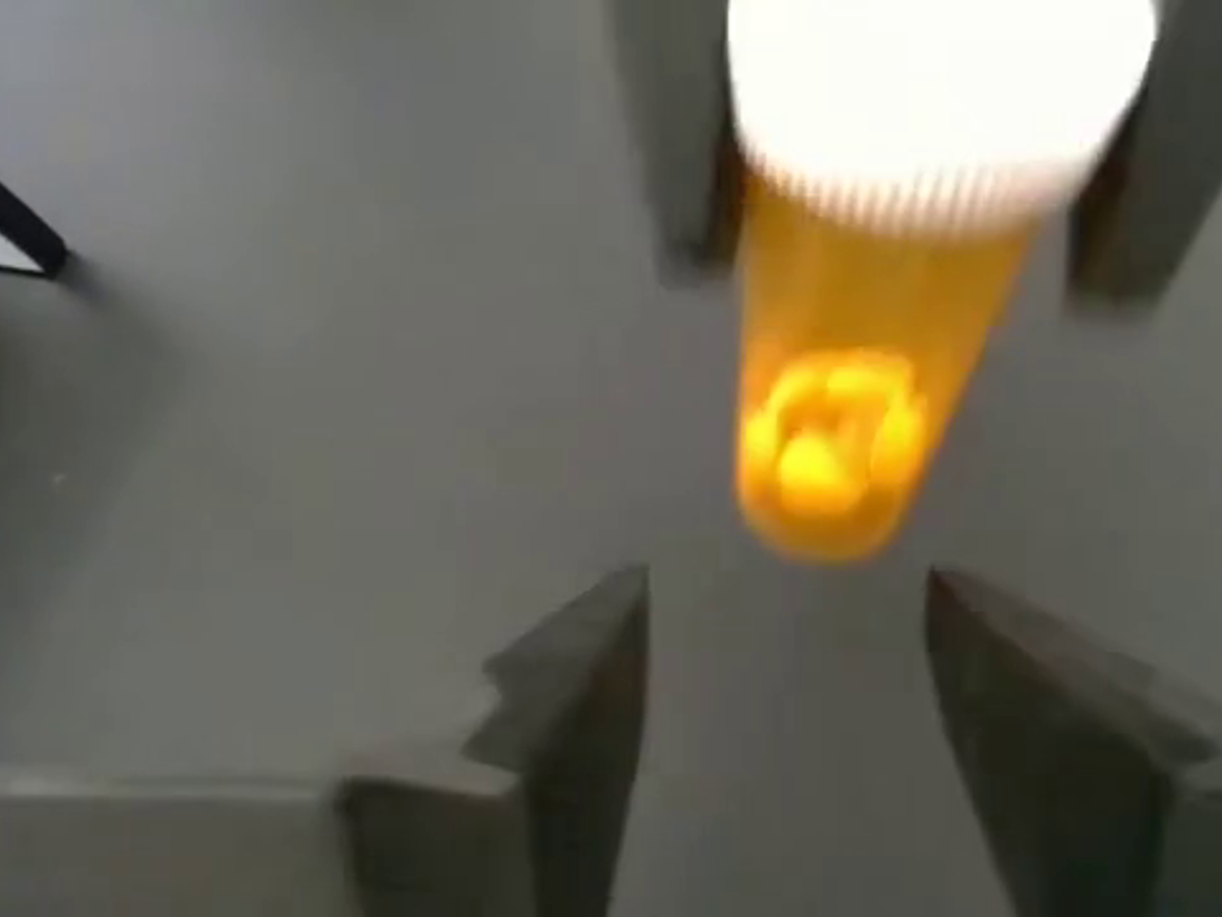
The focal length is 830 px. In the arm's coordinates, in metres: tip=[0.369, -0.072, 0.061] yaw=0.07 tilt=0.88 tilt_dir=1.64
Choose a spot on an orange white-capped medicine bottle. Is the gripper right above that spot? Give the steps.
Orange white-capped medicine bottle: pixel (930, 110)
Going straight down, the gripper lands at: (783, 611)
Offset right in the image ≈ 0.004 m
Offset up in the image ≈ 0.005 m
Image right, in the arm's axes = (cos(yaw), sin(yaw)) = (cos(0.07), sin(0.07)) = (0.998, 0.070)
Image up, in the arm's axes = (-sin(yaw), cos(yaw)) = (-0.070, 0.998)
Move = offset right × image right + offset up × image up = 0.004 × (0.998, 0.070) + 0.005 × (-0.070, 0.998) = (0.004, 0.005) m
New position = tip + move = (0.369, -0.072) + (0.004, 0.005) = (0.373, -0.067) m
Distance to move = √(0.004² + 0.005²) = 0.006 m
Lined up (within 0.02 m)? 0.006 < 0.02, so yes
